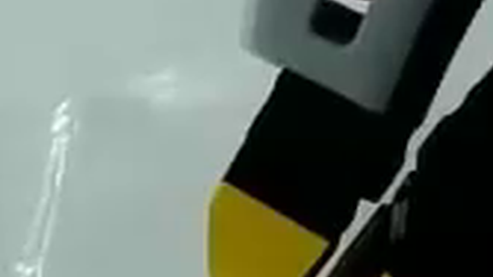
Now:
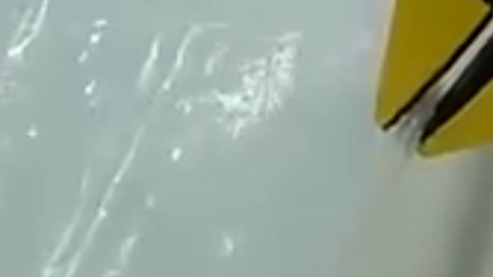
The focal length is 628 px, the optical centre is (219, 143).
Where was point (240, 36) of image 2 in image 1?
[194, 78]
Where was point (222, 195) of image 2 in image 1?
[179, 238]
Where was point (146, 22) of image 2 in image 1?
[104, 69]
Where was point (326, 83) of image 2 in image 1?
hidden
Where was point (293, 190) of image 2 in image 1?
hidden
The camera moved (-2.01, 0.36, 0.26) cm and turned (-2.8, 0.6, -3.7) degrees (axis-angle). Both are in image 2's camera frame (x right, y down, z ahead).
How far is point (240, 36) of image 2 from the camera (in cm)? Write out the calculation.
In image 1: (194, 78)
Lens distortion: small
Corrected for the turn = (194, 78) rotated by (2.8, -0.6, 3.7) degrees = (193, 45)
Shift in x = 193 - 240 = -47 px
Pixels from centre = 193 - 219 = -26 px
Depth = (focal length × move right - pixels from centre × move ahead) / shift = (628 × (-2.01) - (-26) × 0.26) / (-47) = (-1262.28 - (-6.76)) / (-47) = -1255.52 / (-47) = 26.7 cm
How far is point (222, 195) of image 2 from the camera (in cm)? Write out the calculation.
In image 1: (179, 238)
Lens distortion: small
Corrected for the turn = (179, 238) rotated by (2.8, -0.6, 3.7) degrees = (168, 204)
Shift in x = 168 - 222 = -54 px
Pixels from centre = 168 - 219 = -51 px
Depth = (focal length × move right - pixels from centre × move ahead) / shift = (628 × (-2.01) - (-51) × 0.26) / (-54) = (-1262.28 - (-13.26)) / (-54) = -1249.02 / (-54) = 23.1 cm
